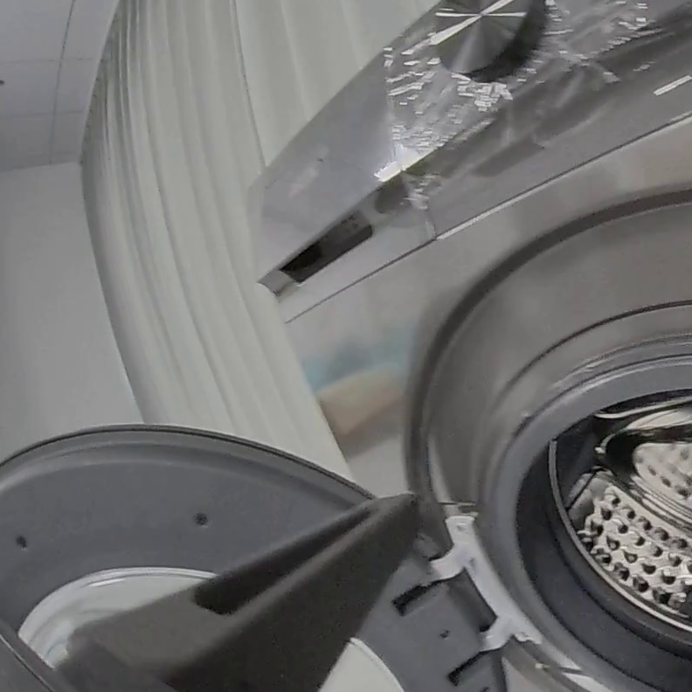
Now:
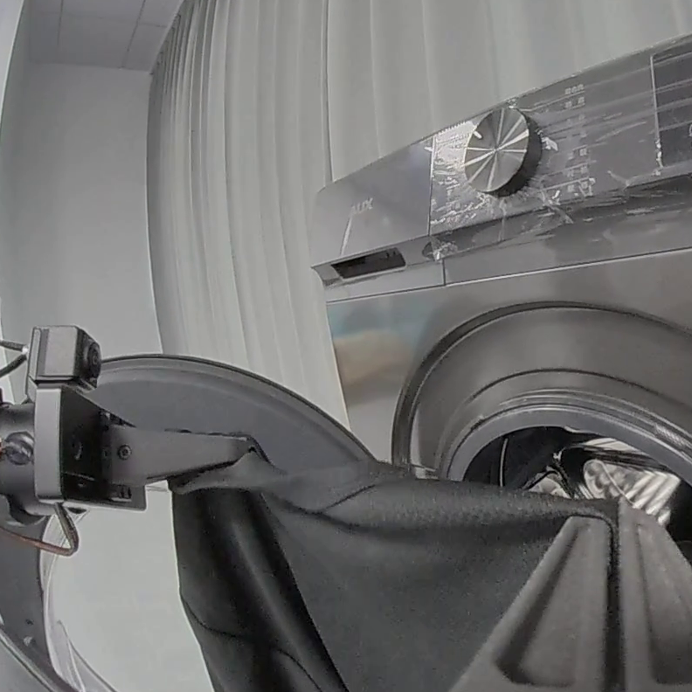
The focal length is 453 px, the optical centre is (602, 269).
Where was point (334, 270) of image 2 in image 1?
[285, 275]
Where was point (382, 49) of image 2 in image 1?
[304, 55]
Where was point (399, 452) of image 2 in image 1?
[421, 495]
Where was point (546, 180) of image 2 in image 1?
[565, 32]
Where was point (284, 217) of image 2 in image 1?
[238, 268]
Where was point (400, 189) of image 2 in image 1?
[352, 139]
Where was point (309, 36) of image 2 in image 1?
[225, 66]
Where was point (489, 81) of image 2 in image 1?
hidden
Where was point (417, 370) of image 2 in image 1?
[419, 378]
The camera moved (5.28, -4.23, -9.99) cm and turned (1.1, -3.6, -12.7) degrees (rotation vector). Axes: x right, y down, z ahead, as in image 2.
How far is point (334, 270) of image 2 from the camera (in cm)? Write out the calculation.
In image 1: (285, 275)
Lens distortion: too large to triangulate
Depth ≈ 42.6 cm
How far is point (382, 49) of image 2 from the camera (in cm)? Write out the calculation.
In image 1: (304, 55)
Lens distortion: too large to triangulate
Depth ≈ 95.9 cm
